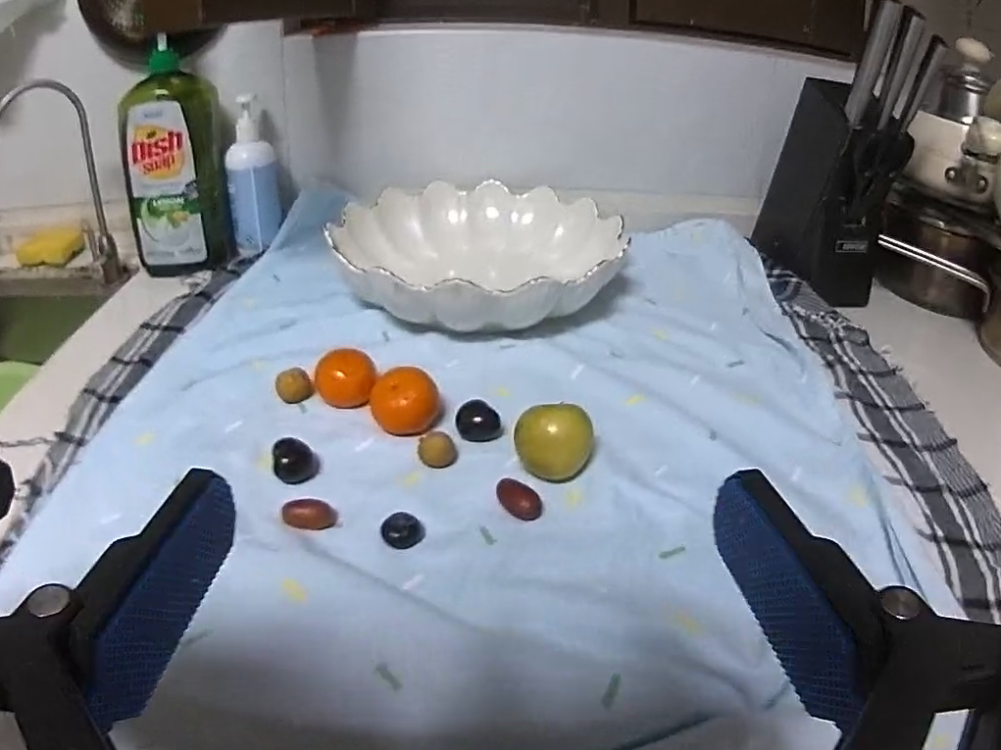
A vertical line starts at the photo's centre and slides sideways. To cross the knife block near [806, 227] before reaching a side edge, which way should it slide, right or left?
Right.
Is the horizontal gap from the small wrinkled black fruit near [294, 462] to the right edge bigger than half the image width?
Yes.
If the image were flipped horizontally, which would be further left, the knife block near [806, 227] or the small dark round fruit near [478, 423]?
The knife block.
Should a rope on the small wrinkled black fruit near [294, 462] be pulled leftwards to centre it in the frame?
No.
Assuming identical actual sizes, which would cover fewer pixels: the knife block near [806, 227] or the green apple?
The knife block.
